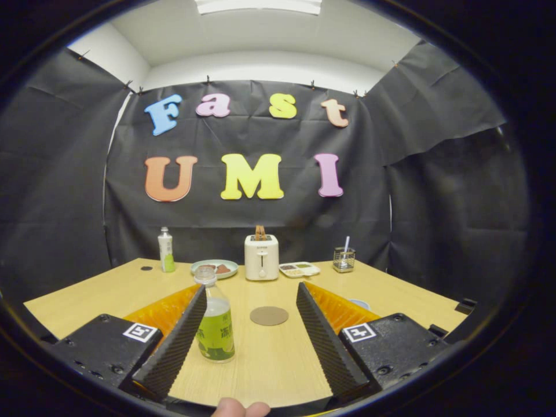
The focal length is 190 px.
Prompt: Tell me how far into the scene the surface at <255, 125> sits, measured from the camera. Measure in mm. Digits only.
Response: 1034

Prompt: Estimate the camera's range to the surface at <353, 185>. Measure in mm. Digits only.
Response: 1116

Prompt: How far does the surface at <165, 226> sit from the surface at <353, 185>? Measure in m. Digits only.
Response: 1.142

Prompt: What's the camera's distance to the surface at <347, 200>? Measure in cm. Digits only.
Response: 109.9

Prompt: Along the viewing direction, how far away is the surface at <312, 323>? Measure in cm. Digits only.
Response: 9.9

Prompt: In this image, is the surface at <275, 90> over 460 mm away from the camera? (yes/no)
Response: Yes

